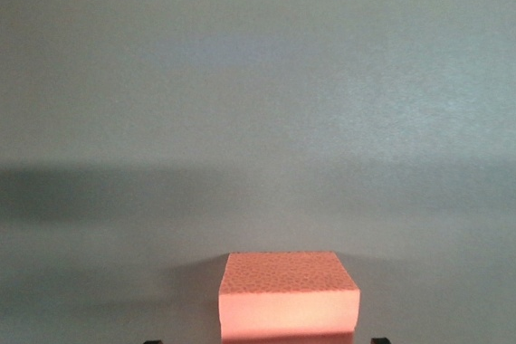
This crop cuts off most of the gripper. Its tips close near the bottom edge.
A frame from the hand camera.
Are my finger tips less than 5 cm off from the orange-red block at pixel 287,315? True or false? true
